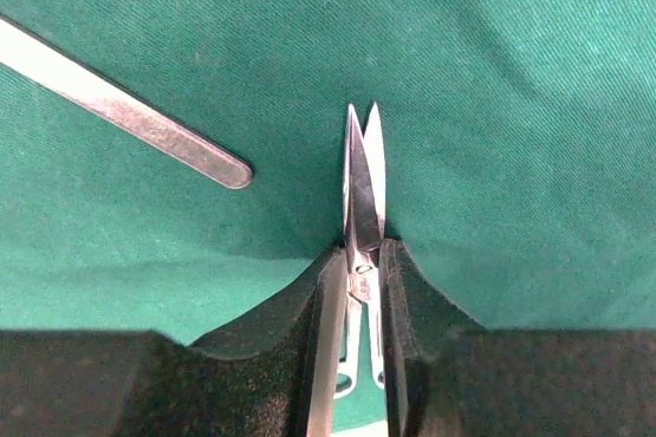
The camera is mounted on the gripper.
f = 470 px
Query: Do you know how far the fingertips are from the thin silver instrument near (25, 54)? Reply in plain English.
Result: Distance from the fingertips to the thin silver instrument near (25, 54): 10 cm.
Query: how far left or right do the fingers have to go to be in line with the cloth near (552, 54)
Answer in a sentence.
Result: The lateral shift required before the jaws line up with the cloth is 5 cm to the right.
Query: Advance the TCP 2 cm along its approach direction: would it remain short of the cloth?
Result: no
